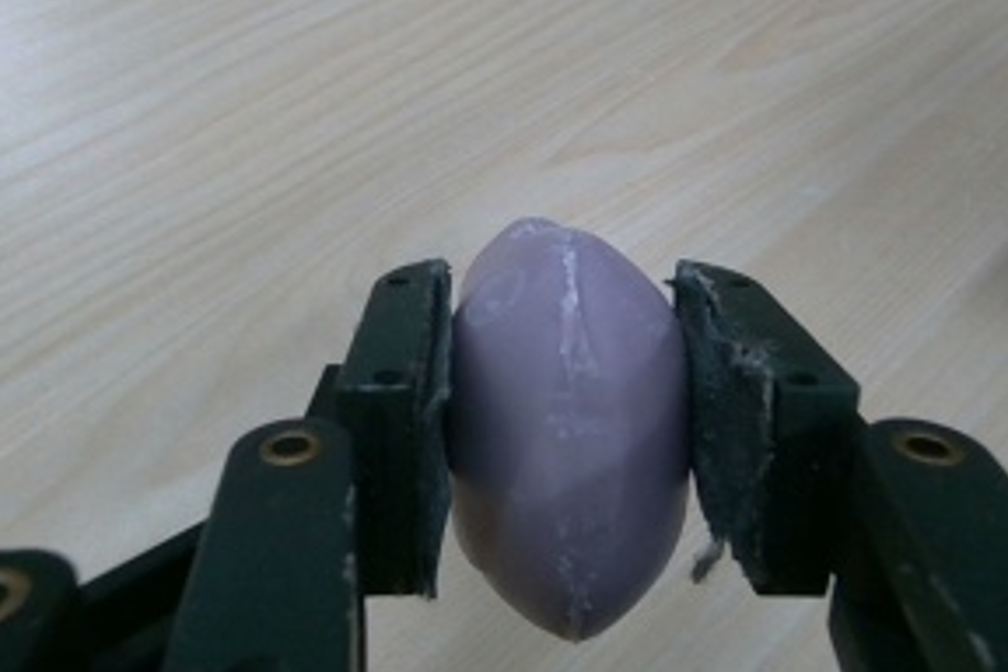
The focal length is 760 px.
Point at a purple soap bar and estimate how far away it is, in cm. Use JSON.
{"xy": [568, 348], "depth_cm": 8.4}
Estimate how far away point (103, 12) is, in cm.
28.5
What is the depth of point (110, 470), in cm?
20.2
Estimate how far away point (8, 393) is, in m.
0.210
